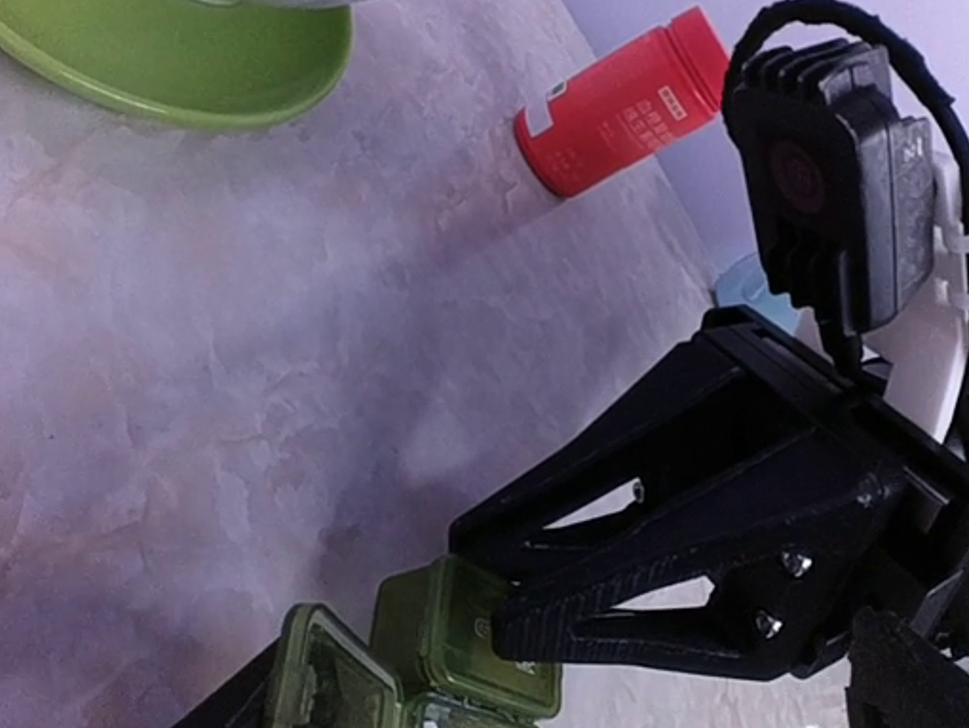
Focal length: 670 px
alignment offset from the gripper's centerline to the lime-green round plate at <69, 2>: left: 11.9 cm / up: 10.6 cm
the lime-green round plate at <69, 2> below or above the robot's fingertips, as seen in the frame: above
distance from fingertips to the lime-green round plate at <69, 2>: 17.4 cm
